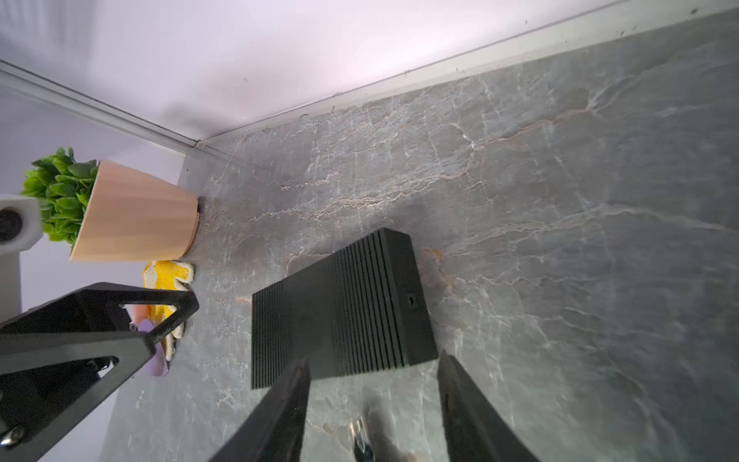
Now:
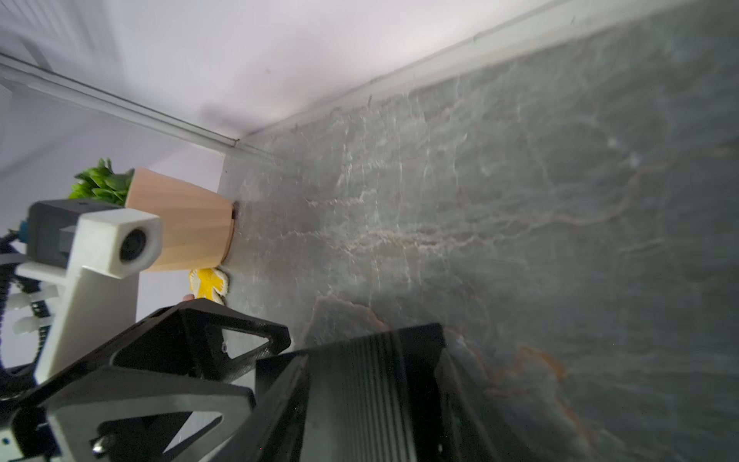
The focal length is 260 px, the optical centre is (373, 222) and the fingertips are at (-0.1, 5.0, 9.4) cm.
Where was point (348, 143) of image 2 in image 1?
[316, 139]
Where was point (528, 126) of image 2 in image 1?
[429, 127]
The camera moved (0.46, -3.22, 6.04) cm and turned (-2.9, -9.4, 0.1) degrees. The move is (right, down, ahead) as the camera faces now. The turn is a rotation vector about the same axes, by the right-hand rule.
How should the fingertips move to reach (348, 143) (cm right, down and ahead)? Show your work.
In image 1: (316, 139)
Lens distortion: small, but non-square pixels can throw off triangulation
Estimated depth ≈ 19.3 cm
Right of the camera ≈ -1.9 cm
Down from the camera ≈ -5.5 cm
From the fingertips = (right, down, depth) - fingertips = (-1.9, -5.5, 19.3) - (-0.1, 5.0, 9.4) = (-1.8, -10.5, 9.9) cm
Between the fingers? no
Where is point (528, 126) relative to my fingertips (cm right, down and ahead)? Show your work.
In image 1: (429, 127)
Lens distortion: small
Without the rotation = (429, 127) rotated by (2.9, 9.4, -0.1) degrees = (477, 106)
Parallax in x = 477 - 528 = -51 px
Pixels from centre = 477 - 373 = 104 px
Depth = (focal length * move right - pixels from centre * move ahead) / parallax = (260 * 0.46 - 104 * 6.04) / (-51) = (119.6 - 628.16) / (-51) = -508.56 / (-51) = 10.0 cm
Right of the camera ≈ 5.9 cm
Down from the camera ≈ -3.4 cm
From the fingertips = (right, down, depth) - fingertips = (5.9, -3.4, 10.0) - (-0.1, 5.0, 9.4) = (6.0, -8.4, 0.6) cm
Between the fingers? no
